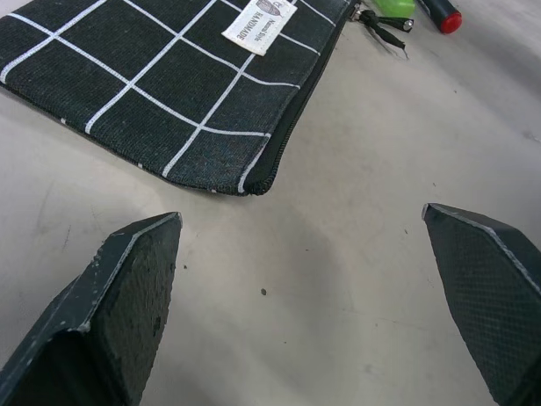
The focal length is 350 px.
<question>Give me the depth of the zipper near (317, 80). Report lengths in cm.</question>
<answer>Roughly 18.0 cm.</answer>
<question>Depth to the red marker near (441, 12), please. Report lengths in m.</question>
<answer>Roughly 0.268 m.</answer>
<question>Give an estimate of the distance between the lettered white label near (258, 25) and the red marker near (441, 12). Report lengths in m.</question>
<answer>Around 0.176 m.</answer>
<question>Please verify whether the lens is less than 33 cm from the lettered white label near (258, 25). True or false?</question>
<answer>True</answer>
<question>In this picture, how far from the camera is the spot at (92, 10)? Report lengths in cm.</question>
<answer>I'd say 14.0 cm.</answer>
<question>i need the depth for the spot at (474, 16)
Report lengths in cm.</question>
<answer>30.6 cm.</answer>
